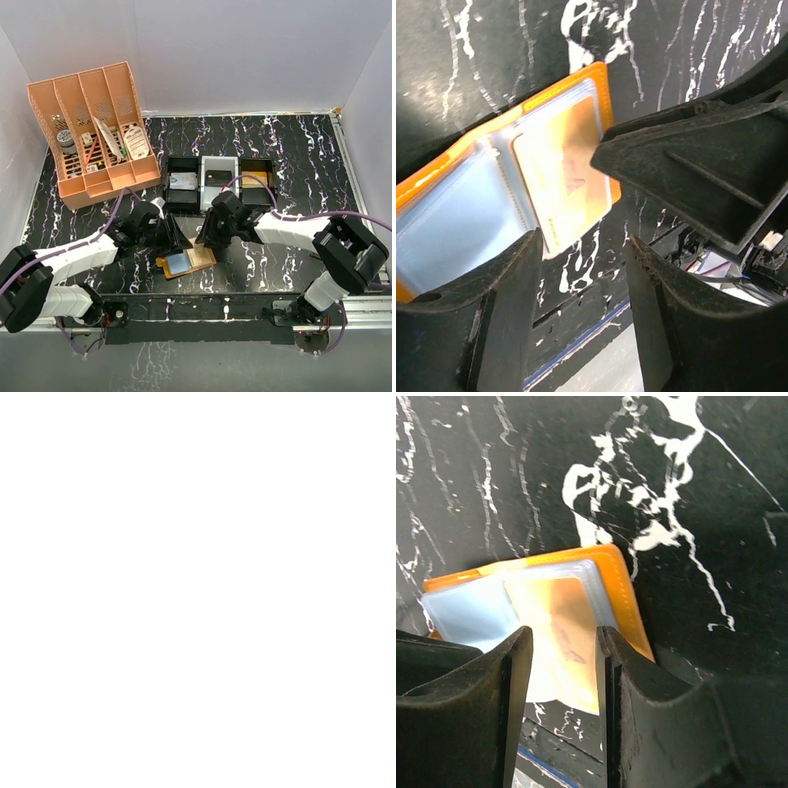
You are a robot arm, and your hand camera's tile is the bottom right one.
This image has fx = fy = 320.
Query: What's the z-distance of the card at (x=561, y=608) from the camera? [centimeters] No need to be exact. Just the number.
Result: 16
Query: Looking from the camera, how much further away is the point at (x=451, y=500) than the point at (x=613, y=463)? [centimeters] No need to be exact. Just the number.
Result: 7
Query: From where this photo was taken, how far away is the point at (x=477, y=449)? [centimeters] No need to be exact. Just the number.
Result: 15
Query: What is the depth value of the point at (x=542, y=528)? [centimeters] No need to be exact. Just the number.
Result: 16
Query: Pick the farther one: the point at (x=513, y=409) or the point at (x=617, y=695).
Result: point at (x=513, y=409)
